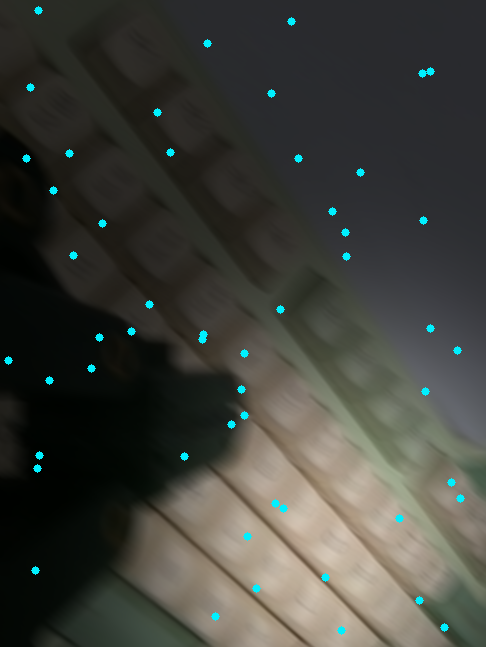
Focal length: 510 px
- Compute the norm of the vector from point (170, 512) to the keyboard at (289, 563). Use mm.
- Close to 44 mm.
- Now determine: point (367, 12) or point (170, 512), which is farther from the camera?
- Looks like point (367, 12).
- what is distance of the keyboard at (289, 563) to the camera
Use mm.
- Depth: 150 mm.
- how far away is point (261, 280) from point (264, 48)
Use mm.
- Somewhere around 98 mm.
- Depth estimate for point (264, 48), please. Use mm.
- 192 mm from the camera.
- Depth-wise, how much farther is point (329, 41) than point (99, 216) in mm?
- 89 mm farther.
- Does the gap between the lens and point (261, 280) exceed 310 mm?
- no
